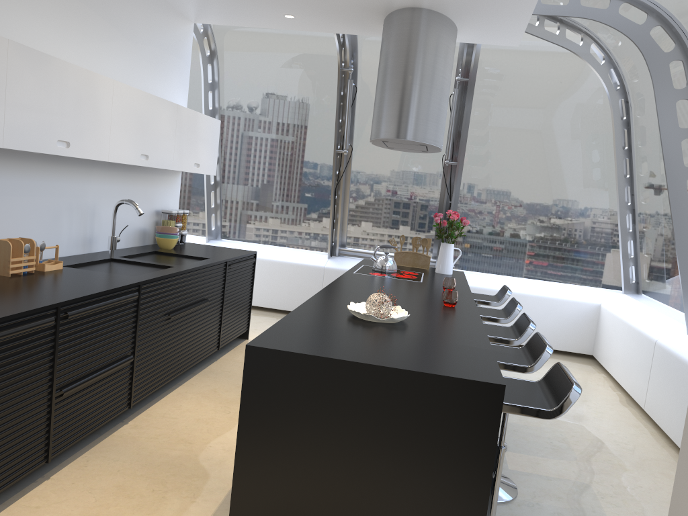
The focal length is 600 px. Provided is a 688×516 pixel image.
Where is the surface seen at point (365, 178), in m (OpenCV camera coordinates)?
(0.26, -0.93, 6.96)

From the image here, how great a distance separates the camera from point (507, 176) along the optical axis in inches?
262

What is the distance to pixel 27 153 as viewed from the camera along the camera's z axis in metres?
3.56

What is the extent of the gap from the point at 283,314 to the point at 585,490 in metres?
4.27

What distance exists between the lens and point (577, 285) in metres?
6.96

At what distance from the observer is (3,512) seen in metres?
2.51

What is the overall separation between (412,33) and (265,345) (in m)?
2.95

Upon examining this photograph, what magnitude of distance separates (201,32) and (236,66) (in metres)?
0.53

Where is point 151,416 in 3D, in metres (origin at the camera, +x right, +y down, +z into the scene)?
(-1.19, 0.97, 3.67)

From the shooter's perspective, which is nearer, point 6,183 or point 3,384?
point 3,384

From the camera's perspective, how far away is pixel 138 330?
348cm

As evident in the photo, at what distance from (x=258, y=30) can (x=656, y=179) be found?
4303 millimetres

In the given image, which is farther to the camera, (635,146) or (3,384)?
(635,146)

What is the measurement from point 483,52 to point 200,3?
9.35 feet

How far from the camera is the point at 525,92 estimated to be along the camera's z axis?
6287 millimetres

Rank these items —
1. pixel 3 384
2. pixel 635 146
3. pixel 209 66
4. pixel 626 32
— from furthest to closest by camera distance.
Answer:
pixel 209 66, pixel 635 146, pixel 626 32, pixel 3 384

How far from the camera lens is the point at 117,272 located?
375 centimetres

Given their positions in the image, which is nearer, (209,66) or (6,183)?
(6,183)

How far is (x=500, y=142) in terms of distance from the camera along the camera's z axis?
6.53 meters

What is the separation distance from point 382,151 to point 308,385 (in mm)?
4837

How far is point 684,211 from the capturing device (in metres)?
4.56

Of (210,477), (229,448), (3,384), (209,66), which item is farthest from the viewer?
(209,66)

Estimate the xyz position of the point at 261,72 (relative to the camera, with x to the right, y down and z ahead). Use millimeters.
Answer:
(-937, -2099, 6731)
